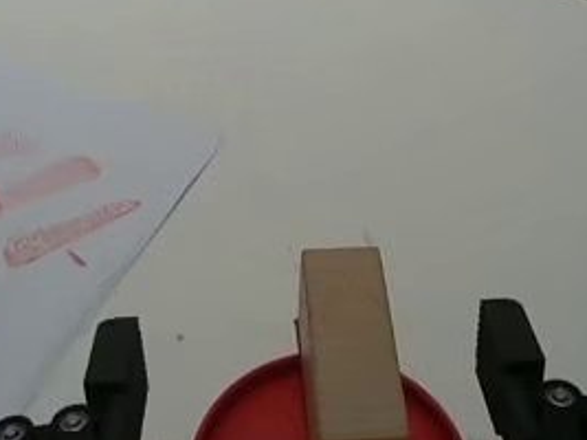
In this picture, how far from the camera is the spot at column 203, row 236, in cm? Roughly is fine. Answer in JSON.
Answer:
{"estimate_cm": 27}
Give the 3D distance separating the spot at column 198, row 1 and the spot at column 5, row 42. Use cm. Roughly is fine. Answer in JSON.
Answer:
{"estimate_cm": 8}
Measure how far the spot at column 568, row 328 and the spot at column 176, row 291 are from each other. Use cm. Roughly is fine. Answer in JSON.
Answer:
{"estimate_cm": 11}
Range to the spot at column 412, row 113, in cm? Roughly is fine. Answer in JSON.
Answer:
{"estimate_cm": 31}
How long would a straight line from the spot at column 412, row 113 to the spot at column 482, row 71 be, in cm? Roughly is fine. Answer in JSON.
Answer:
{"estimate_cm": 4}
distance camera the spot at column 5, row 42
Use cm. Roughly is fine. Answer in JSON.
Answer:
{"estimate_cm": 32}
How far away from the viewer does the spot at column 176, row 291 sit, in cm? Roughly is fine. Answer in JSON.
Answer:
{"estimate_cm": 25}
